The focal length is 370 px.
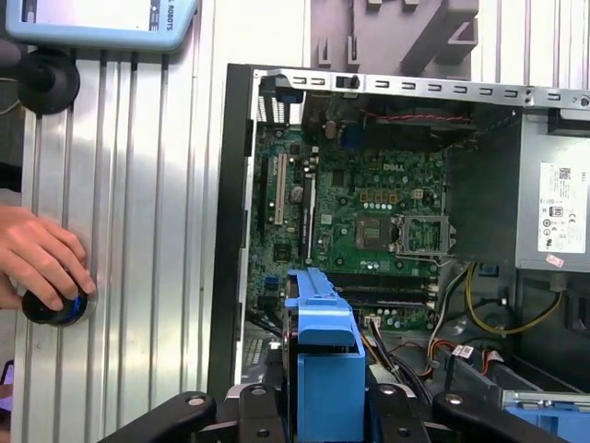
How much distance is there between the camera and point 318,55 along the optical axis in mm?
449

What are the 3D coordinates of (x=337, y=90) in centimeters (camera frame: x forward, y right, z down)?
(30.1, 3.7, -11.1)

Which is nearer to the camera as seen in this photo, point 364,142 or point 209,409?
point 209,409

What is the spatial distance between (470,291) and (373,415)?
1.356ft

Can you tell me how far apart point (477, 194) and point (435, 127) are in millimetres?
102

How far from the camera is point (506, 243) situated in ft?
1.086

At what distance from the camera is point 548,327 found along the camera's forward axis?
0.398 metres

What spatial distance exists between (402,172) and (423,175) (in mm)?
27

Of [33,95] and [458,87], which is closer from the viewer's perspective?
[458,87]

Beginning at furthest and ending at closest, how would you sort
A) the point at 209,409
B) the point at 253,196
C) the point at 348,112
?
1. the point at 253,196
2. the point at 348,112
3. the point at 209,409

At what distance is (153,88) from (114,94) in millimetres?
51

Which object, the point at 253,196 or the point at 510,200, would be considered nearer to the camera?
the point at 510,200

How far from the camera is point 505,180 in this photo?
13.28 inches

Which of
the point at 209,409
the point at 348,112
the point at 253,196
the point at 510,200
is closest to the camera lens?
the point at 209,409

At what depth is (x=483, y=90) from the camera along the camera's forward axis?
0.996 ft

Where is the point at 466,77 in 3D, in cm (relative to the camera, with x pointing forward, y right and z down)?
(47.8, 22.8, -19.4)

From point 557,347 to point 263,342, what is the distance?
0.315 m

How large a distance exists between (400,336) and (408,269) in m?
0.084

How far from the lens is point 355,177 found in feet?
1.497

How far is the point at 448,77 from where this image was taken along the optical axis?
1.561 ft

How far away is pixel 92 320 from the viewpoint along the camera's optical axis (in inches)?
18.41

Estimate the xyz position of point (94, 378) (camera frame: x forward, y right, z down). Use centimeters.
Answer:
(46.4, -25.4, 19.6)

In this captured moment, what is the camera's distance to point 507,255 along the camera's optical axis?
0.328 metres
